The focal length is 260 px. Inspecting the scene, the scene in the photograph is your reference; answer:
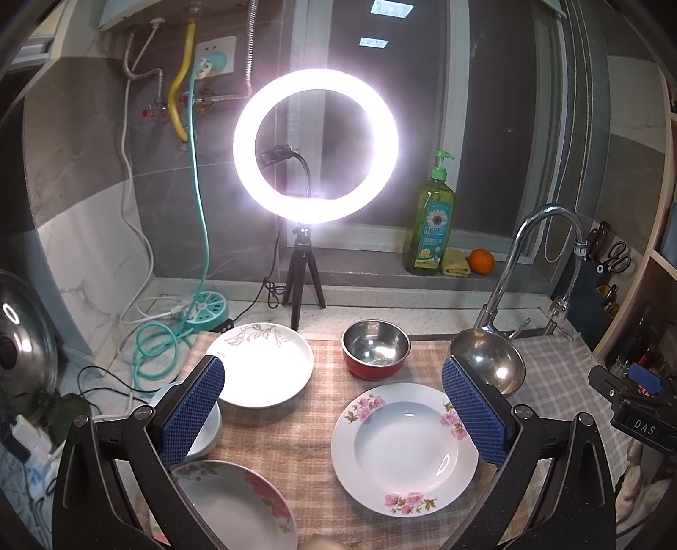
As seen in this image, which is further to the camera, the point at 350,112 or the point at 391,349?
the point at 350,112

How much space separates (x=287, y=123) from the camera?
19.76 inches

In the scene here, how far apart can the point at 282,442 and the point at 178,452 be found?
28.1 centimetres

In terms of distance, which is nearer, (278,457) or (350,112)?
(278,457)

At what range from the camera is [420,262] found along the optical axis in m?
0.57

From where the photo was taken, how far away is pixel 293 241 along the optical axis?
0.57 metres

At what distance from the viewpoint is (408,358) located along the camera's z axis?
1.445ft

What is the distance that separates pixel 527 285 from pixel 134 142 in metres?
1.08

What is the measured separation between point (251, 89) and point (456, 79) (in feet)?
1.56

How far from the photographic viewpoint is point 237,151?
343mm

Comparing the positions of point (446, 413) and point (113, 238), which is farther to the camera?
point (113, 238)

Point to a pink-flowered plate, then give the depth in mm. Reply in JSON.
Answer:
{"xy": [403, 448], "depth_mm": 294}

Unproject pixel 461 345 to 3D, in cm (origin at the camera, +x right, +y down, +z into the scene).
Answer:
(21.7, 11.0, 39.5)

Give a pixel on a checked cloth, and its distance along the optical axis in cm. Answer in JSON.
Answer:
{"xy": [295, 440], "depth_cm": 30.1}

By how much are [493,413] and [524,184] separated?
2.787 feet

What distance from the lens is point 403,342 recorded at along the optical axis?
0.41 m

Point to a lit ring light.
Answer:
[315, 146]

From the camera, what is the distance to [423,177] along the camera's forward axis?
603 mm

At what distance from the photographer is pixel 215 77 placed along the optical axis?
13.45 inches

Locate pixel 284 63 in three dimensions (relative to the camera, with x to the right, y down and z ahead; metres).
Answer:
(-0.092, -0.408, 0.356)
